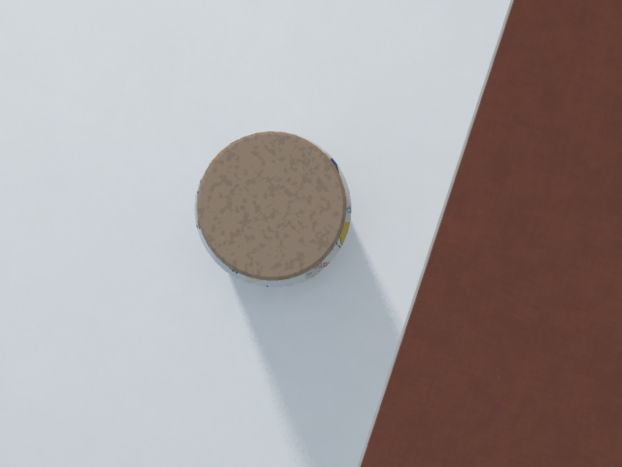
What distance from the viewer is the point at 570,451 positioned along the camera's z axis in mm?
1407

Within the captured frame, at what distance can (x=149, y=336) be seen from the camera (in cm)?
57.3

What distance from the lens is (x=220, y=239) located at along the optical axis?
0.463 metres

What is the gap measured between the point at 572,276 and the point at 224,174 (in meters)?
1.073

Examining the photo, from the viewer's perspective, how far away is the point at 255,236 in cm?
46.3

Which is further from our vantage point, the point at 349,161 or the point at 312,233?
the point at 349,161

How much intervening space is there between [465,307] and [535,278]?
0.124 meters

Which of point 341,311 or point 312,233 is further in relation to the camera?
point 341,311

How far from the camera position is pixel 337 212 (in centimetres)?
46.4

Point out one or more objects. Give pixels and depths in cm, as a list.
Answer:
- jar (272, 208): 46.4 cm

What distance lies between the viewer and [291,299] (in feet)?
1.885

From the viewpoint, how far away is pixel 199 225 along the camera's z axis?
1.526ft

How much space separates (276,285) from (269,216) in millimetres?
41

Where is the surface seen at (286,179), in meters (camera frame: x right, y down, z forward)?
(-0.013, -0.029, 0.465)

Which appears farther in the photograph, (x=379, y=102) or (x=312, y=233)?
(x=379, y=102)

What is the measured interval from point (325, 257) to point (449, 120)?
0.556 ft

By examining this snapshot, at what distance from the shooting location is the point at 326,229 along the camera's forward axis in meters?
0.463

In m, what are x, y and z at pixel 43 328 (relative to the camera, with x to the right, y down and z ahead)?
(-0.176, 0.062, 0.573)
